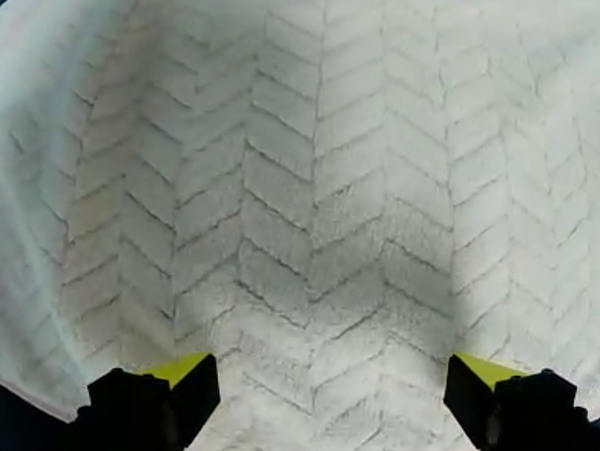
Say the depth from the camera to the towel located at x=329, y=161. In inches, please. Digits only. 4.5
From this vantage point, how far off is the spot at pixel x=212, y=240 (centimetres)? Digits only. 11.3
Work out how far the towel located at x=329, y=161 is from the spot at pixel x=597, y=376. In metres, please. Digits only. 0.157
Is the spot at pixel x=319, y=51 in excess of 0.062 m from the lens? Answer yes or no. yes
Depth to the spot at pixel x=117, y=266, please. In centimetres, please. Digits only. 11.6
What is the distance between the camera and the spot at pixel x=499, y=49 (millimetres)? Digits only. 114
